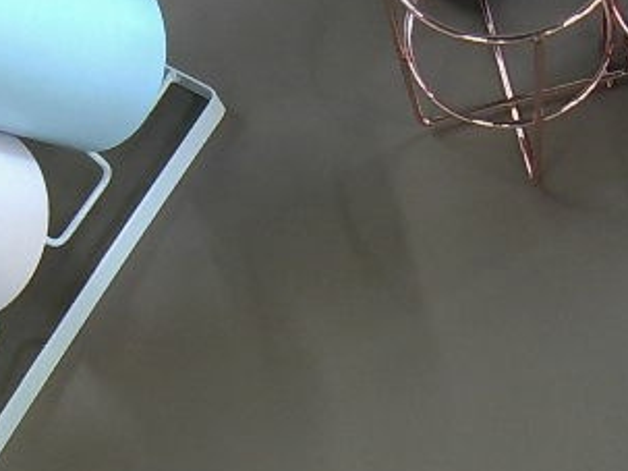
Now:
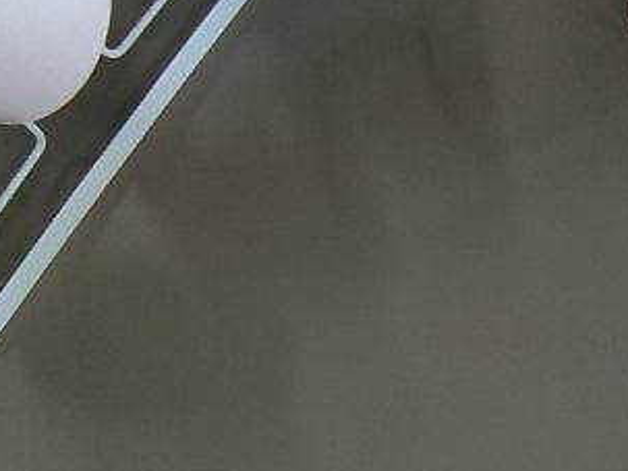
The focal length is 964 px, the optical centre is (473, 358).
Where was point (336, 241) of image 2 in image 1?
[274, 396]
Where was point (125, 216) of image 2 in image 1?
[76, 390]
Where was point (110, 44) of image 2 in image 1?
[53, 234]
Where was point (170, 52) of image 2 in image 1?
[110, 236]
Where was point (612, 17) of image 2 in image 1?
[510, 171]
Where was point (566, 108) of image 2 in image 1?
[476, 256]
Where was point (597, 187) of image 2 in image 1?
[510, 325]
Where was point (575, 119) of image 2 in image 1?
[484, 265]
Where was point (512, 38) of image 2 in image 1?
[422, 197]
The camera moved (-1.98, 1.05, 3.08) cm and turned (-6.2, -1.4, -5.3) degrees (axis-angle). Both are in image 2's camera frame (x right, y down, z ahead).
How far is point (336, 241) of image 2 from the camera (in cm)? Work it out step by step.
Same point in image 1: (274, 396)
Lens distortion: small
Without the rotation = (274, 396) rotated by (6.2, 1.4, 5.3) degrees = (300, 274)
Disparity in x = 300 - 336 = -36 px
Pixels from centre = 300 - 473 = -173 px
Depth = (focal length × move right - pixels from centre × move ahead) / disparity = (964 × (-1.98) - (-173) × 3.08) / (-36) = (-1908.72 - (-532.84)) / (-36) = -1375.88 / (-36) = 38.2 cm
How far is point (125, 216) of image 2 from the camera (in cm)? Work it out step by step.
Same point in image 1: (76, 390)
Lens distortion: small
Without the rotation = (76, 390) rotated by (6.2, 1.4, 5.3) degrees = (105, 250)
Disparity in y = 250 - 216 = 34 px
Pixels from centre = 250 - 358 = -108 px
Depth = (focal length × move down - pixels from centre × move ahead) / disparity = (964 × 1.05 - (-108) × 3.08) / 34 = (1012.2 - (-332.64)) / 34 = 1344.84 / 34 = 39.6 cm
